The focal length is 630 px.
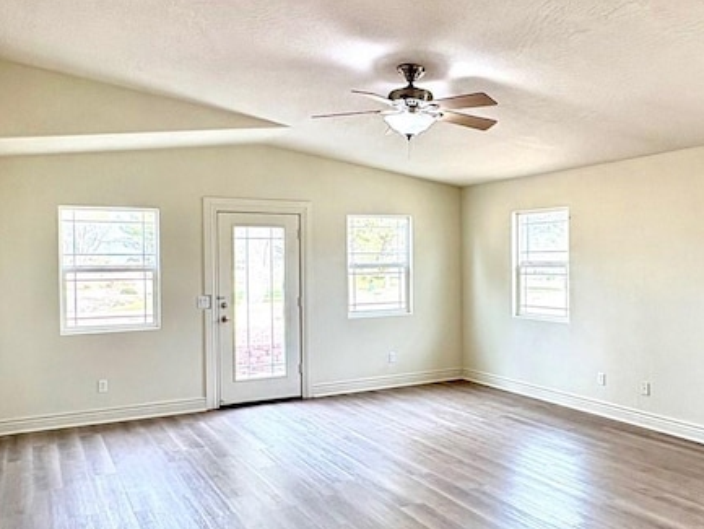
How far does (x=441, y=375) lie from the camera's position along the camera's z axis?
298 inches

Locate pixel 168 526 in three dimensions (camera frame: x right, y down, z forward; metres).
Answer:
(-1.02, 1.45, 3.52)

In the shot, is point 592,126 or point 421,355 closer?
point 592,126

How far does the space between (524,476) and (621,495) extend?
64 centimetres

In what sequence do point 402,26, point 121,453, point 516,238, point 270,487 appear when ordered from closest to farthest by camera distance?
point 402,26
point 270,487
point 121,453
point 516,238

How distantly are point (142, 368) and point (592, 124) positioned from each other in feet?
14.8

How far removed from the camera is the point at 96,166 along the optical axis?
5847mm

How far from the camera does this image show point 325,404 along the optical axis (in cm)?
646

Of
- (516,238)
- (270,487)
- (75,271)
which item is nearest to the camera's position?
(270,487)

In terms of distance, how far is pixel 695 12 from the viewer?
2.76 meters

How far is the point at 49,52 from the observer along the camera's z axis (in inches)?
172

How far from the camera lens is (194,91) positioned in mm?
4890

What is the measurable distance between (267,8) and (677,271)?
3846mm

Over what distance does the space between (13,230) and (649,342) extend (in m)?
5.55

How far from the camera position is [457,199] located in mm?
7678

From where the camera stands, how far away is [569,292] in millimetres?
6141

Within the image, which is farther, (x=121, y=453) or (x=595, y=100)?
(x=121, y=453)

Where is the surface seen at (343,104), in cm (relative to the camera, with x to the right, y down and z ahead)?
(-6, -122, 486)

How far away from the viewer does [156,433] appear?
5473 mm

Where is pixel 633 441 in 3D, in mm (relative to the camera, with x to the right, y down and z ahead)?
(2249, 1417, 4884)

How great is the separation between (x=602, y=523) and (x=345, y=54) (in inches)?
120

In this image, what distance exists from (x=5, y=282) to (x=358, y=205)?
3.50m

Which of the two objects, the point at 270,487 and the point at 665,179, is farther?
the point at 665,179
